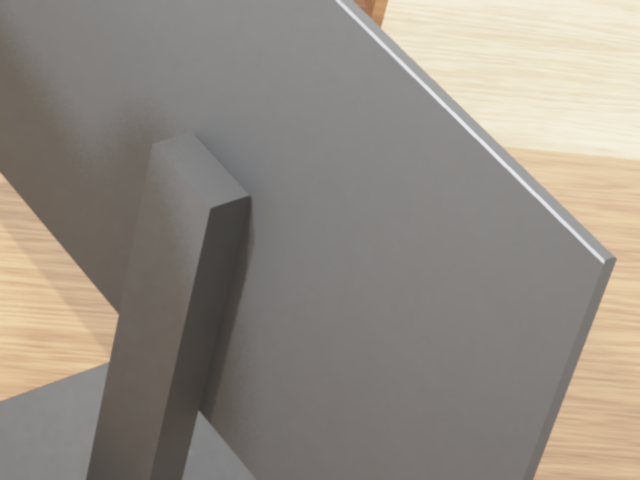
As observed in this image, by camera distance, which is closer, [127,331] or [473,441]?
[473,441]

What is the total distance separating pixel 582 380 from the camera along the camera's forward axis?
5.308ft

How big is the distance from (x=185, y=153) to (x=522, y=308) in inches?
9.80

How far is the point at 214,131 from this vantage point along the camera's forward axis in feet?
4.169

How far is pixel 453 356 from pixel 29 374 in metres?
0.443

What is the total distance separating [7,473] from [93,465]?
0.054 meters

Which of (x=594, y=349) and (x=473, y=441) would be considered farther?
(x=594, y=349)

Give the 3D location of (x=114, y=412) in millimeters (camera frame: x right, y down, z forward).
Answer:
(-119, 99, 1393)

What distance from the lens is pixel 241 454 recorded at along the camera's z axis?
4.404 feet

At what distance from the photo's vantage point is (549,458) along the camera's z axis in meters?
1.557

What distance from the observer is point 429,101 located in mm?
1113

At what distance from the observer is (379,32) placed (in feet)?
3.729

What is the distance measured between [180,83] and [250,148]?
65 mm

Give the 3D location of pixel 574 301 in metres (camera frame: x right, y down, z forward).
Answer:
(0.113, 0.027, 1.069)

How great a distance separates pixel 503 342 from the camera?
1119mm

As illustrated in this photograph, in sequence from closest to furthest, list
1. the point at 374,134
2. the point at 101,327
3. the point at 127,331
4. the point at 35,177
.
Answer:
the point at 374,134 → the point at 127,331 → the point at 35,177 → the point at 101,327

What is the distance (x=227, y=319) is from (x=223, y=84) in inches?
5.47

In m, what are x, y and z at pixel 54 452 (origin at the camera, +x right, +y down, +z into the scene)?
(-0.161, 0.129, 1.463)

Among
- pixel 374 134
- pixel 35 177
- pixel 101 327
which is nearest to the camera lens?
pixel 374 134

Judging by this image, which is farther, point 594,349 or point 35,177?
point 594,349

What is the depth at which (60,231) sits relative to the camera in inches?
56.74

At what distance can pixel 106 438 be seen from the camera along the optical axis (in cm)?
141.0

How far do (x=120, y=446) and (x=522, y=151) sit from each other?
50.7cm
